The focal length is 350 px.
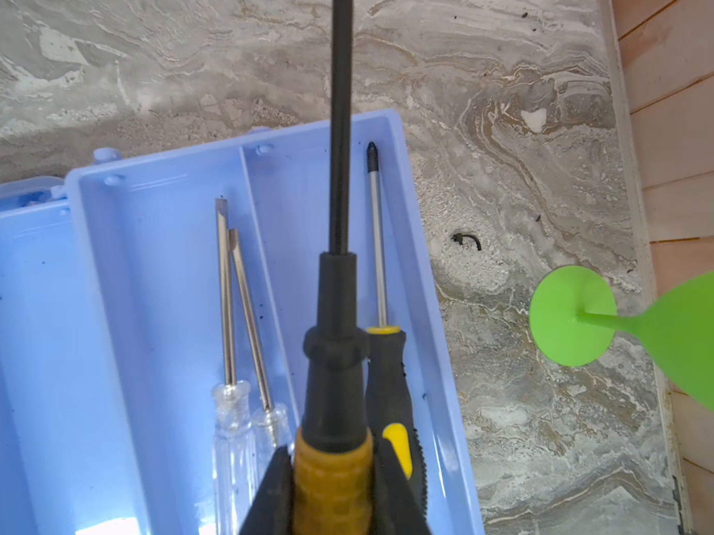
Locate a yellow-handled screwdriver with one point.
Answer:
(336,381)

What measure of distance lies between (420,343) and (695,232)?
1.067 ft

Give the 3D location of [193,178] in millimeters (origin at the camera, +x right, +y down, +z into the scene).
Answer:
(-68, -34, 136)

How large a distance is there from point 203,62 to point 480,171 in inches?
8.80

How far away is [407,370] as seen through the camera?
6.12 inches

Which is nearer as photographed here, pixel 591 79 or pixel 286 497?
pixel 286 497

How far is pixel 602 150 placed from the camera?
0.300m

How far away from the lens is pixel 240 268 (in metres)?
0.135

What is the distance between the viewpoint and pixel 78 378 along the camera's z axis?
0.522 ft

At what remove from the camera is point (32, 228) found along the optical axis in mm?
151

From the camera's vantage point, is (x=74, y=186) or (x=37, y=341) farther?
(x=37, y=341)

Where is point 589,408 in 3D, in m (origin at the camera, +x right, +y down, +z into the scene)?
(0.184, 0.106, 0.297)

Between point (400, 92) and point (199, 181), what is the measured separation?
189 mm

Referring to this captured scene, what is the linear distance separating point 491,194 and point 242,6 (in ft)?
0.761

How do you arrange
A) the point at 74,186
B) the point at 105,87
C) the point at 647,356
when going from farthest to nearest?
the point at 647,356
the point at 105,87
the point at 74,186

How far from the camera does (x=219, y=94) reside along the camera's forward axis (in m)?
0.245

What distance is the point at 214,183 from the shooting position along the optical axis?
13.9cm

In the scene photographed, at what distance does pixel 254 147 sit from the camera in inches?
5.08
